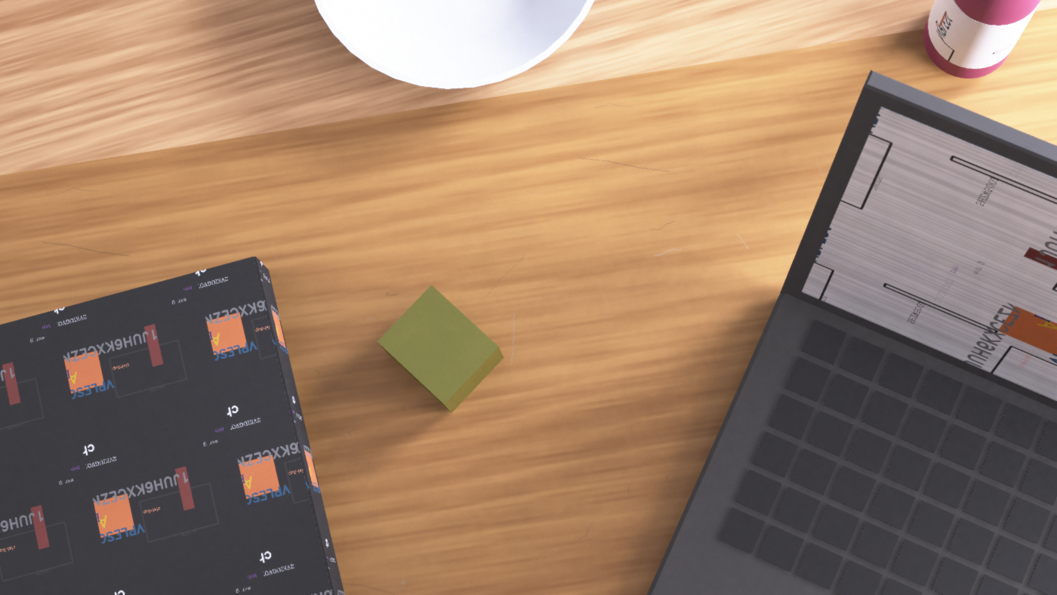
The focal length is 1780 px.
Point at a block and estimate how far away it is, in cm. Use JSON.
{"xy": [441, 349], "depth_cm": 81.3}
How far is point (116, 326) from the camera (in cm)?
82.6
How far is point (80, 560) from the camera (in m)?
0.805
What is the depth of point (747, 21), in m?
0.867
